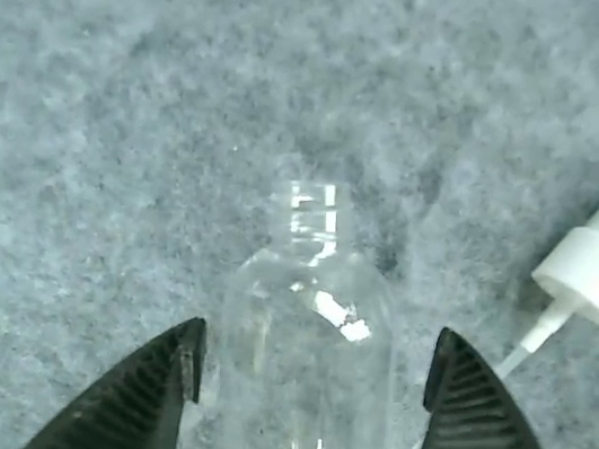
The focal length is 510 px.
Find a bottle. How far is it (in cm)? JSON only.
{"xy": [304, 350], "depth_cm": 14.5}
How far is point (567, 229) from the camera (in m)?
0.14
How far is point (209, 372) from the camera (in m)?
0.14
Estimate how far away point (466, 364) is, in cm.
10.5
